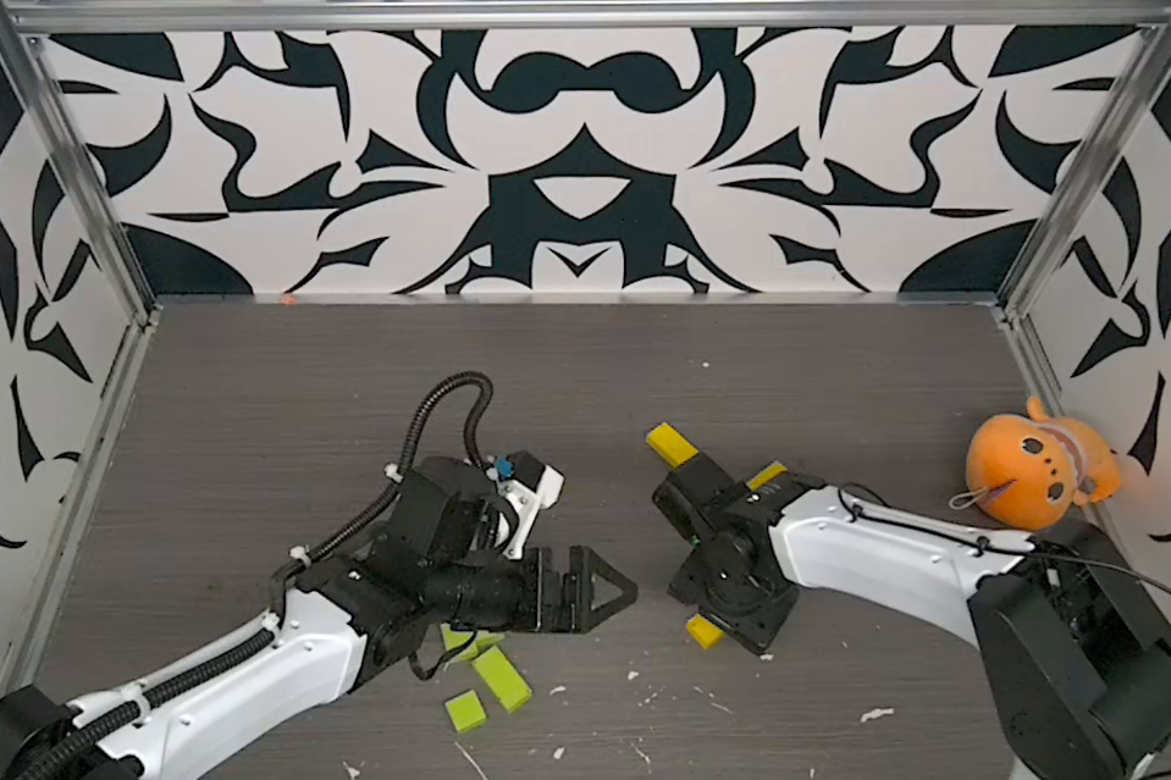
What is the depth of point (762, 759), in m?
0.863
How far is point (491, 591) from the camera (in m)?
0.711
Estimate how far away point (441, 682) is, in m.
0.905
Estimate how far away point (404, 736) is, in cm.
87.6
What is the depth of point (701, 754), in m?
0.866
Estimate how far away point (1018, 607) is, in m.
0.492
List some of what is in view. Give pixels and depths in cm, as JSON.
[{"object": "green block", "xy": [493, 668], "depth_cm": 90.2}, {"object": "small green cube", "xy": [464, 708], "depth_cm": 88.0}]
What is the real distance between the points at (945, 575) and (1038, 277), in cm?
83.2
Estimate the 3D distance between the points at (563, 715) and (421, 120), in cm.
67.0
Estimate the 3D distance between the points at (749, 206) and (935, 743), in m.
0.647
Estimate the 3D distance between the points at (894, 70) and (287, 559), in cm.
82.5
